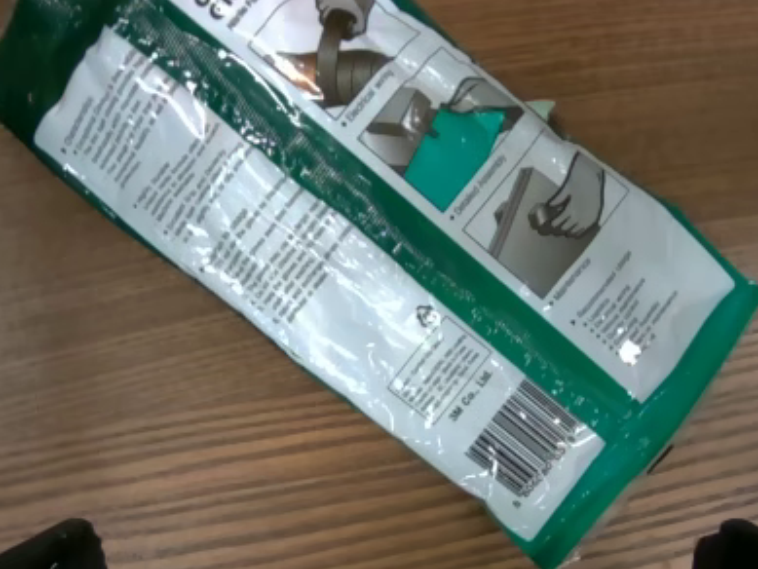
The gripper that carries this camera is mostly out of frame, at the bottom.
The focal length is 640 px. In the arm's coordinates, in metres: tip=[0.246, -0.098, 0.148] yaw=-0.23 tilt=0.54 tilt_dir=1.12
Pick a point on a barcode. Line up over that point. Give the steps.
Barcode: at (532, 431)
Spot straight below the gripper: (355, 441)
Gap right in the picture ≈ 0.063 m
Gap up in the picture ≈ 0.008 m
Picture right, in the arm's axes = (cos(yaw), sin(yaw)) = (cos(-0.23), sin(-0.23)) = (0.974, -0.228)
Picture up, in the arm's axes = (-sin(yaw), cos(yaw)) = (0.228, 0.974)
Move = gap right × picture right + gap up × picture up = 0.063 × (0.974, -0.228) + 0.008 × (0.228, 0.974) = (0.063, -0.007) m
New position = tip + move = (0.246, -0.098) + (0.063, -0.007) = (0.309, -0.105) m
Distance to move = √(0.063² + (-0.007)²) = 0.063 m
Lined up before moving (within 0.02 m)? 0.063 ≥ 0.02, so no
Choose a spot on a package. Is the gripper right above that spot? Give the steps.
Package: at (260, 112)
Spot straight below the gripper: (355, 441)
Gap right in the picture ≈ -0.036 m
Gap up in the picture ≈ 0.115 m
Picture right, in the arm's axes = (cos(yaw), sin(yaw)) = (cos(-0.23), sin(-0.23)) = (0.974, -0.228)
Picture up, in the arm's axes = (-sin(yaw), cos(yaw)) = (0.228, 0.974)
Move = gap right × picture right + gap up × picture up = -0.036 × (0.974, -0.228) + 0.115 × (0.228, 0.974) = (-0.009, 0.120) m
New position = tip + move = (0.246, -0.098) + (-0.009, 0.120) = (0.237, 0.022) m
Distance to move = √((-0.009)² + 0.120²) = 0.120 m
Lined up (within 0.02 m)? 0.120 ≥ 0.02, so no
